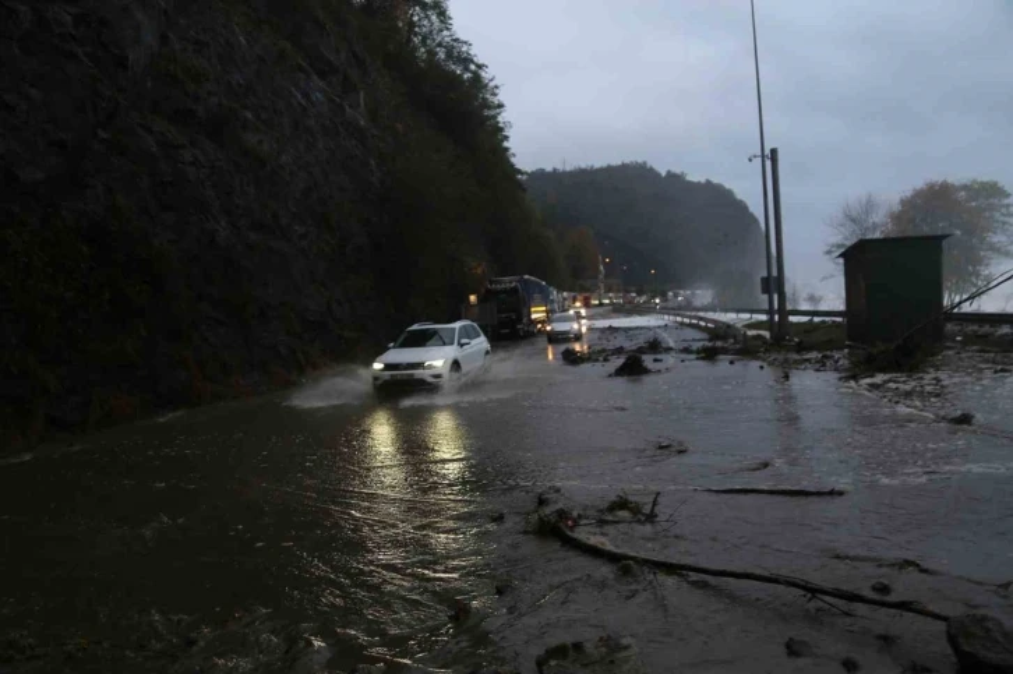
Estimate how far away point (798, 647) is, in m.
3.943
